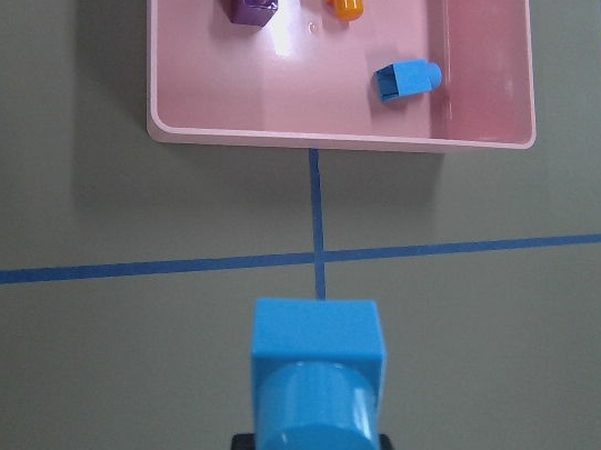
In the real world, the longest dimension of the small blue block at (x=406, y=78) is about 6.1 centimeters.
The true width of the small blue block at (x=406, y=78) is 3.1 centimeters.
The z-distance from the camera to the small blue block at (x=406, y=78) is 47.6 centimeters.
